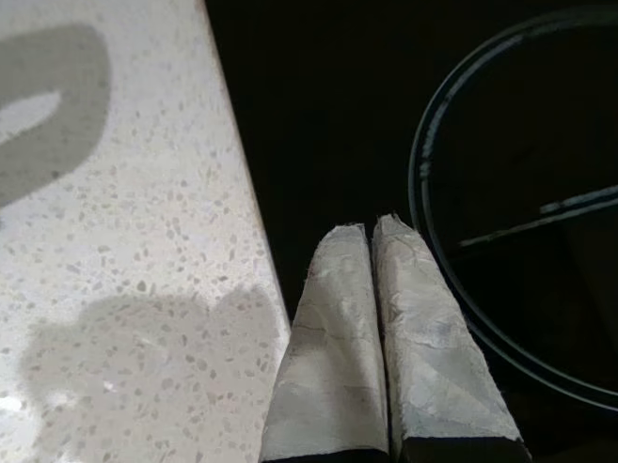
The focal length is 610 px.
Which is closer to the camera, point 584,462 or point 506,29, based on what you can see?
point 584,462

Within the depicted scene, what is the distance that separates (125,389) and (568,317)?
0.177 m

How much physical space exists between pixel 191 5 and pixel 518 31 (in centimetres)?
16.2

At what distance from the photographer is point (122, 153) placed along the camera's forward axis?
0.929 feet

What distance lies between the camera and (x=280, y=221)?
26.2 centimetres

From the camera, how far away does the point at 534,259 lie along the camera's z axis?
0.817ft

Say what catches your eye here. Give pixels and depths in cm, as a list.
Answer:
- hob (557,210): 25.8 cm

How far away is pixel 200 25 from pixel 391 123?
0.111 meters

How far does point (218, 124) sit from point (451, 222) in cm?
11.5

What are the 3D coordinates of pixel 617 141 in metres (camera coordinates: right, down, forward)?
(0.136, -0.039, 0.271)

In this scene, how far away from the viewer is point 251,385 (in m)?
0.236

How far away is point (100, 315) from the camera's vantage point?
0.251 meters

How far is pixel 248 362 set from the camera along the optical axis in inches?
9.46

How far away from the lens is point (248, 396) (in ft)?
0.769

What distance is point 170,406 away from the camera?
0.234m

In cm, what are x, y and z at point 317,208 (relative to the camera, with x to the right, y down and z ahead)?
(0.3, -0.9, 26.4)

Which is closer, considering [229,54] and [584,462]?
[584,462]
